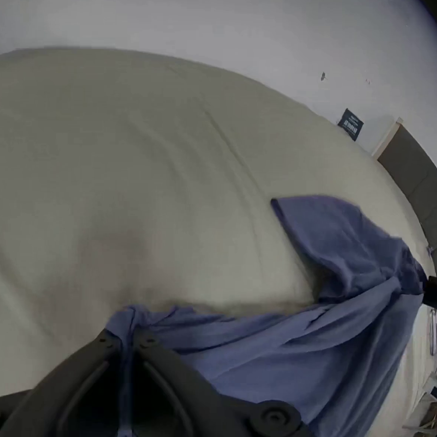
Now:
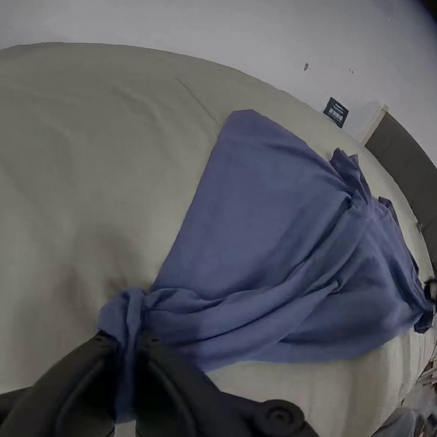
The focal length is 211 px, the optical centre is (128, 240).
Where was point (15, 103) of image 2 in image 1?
[8, 147]
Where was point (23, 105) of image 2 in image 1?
[16, 151]
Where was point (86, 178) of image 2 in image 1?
[96, 290]
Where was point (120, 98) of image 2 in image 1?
[132, 142]
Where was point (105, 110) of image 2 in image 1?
[115, 166]
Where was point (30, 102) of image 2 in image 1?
[25, 147]
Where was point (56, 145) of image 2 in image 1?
[58, 231]
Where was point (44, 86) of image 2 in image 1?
[42, 120]
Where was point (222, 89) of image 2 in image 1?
[243, 115]
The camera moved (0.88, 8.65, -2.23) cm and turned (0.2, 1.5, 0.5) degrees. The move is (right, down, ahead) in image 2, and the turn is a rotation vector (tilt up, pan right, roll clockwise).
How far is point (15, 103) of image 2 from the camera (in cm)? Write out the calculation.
Match in image 1: (8, 147)
Lens distortion: too large to triangulate
Depth by eye ≈ 23.7 cm
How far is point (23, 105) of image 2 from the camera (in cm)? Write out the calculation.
Match in image 1: (16, 151)
Lens distortion: too large to triangulate
Depth by eye ≈ 23.2 cm
